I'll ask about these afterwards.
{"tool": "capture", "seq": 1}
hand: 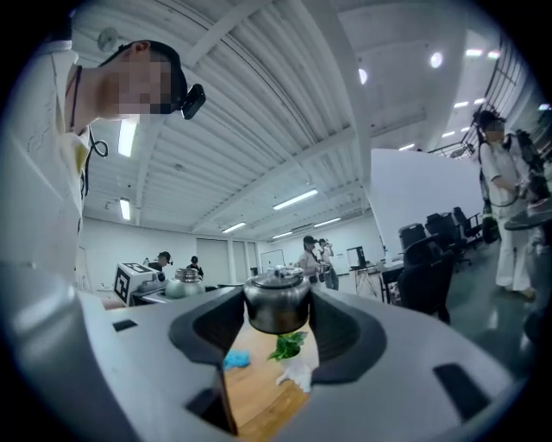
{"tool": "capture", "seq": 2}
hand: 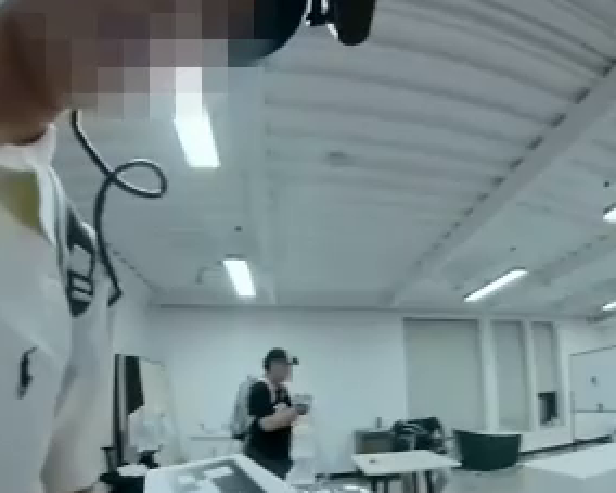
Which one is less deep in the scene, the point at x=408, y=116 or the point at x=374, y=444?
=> point at x=408, y=116
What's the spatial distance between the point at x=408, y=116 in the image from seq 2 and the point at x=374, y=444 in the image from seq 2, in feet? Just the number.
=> 12.0
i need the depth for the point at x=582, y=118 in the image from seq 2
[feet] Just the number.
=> 5.4
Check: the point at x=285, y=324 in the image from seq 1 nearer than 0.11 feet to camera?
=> no
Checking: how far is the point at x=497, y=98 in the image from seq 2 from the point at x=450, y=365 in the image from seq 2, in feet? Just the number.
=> 12.1
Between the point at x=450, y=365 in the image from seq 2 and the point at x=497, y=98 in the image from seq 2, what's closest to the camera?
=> point at x=497, y=98 in the image from seq 2
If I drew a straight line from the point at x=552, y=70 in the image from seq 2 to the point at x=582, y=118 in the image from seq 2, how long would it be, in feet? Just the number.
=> 1.2
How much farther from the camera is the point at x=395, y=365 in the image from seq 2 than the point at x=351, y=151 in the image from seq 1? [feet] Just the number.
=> 7.0
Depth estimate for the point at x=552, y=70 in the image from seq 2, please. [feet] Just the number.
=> 5.2
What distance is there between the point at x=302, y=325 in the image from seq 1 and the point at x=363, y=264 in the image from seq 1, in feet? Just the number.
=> 9.9
